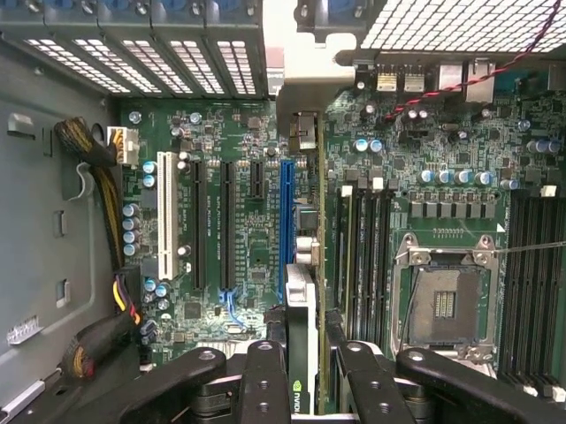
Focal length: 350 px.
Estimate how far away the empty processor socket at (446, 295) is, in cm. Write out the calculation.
Real size ≈ 7.7 cm
Edge pixels: (392, 293), (496, 297)
Size in the image = √((496 - 392)² + (297 - 293)²) = 104 px
Depth = focal length × real size / size in the image = 350 × 7.7 / 104 = 25.9 cm
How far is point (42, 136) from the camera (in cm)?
17.2
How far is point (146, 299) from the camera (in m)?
0.237
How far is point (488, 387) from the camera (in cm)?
8.5
